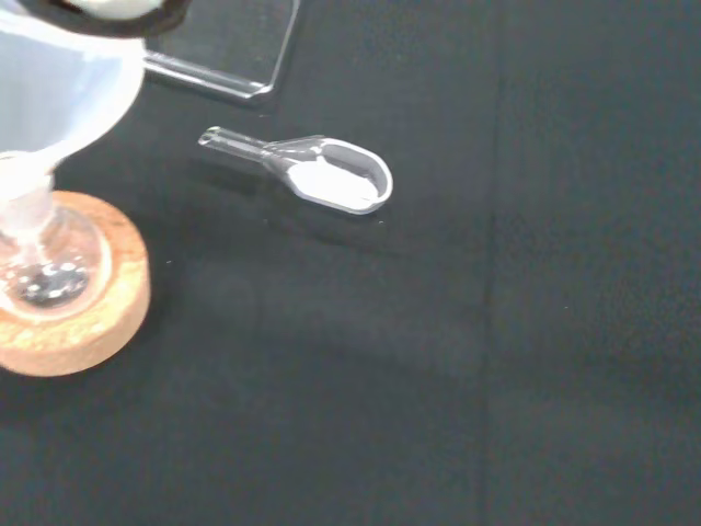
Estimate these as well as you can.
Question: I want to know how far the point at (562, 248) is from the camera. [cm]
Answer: 39.6cm.

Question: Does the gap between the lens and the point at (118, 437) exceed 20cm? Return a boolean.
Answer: True

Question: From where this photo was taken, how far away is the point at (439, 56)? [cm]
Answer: 44.9cm.

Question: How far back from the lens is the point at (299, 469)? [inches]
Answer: 11.8in.

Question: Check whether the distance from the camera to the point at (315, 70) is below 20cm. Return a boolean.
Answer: False

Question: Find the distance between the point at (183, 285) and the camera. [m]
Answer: 0.330m.

